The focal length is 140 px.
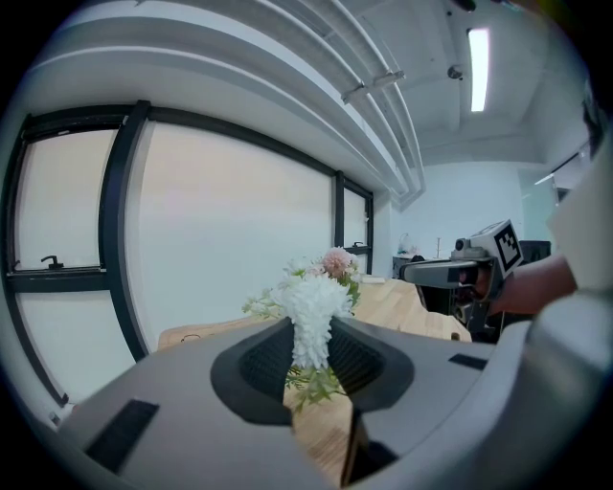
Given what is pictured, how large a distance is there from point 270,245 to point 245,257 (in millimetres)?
200

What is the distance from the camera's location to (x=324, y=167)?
128.5 centimetres

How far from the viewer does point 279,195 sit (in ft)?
3.397

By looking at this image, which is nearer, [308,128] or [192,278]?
[192,278]

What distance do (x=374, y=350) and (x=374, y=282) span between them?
1021 mm

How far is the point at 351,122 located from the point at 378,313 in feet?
4.441

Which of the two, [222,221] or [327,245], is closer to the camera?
[222,221]

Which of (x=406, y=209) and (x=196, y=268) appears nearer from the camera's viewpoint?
(x=196, y=268)

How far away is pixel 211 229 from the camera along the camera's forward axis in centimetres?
73.7

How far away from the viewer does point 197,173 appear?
65.0 centimetres

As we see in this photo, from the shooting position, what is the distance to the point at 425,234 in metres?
2.210

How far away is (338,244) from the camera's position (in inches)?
57.60

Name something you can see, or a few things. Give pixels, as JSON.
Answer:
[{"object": "white bloom", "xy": [311, 311]}]

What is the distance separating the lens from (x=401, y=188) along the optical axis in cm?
216.7

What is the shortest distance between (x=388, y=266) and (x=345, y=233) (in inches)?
39.86

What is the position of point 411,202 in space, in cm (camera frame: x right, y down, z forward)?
(199.4, -82.3, 233.6)

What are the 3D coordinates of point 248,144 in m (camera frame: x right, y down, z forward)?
(-0.396, -0.691, 0.833)

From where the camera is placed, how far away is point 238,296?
862 millimetres
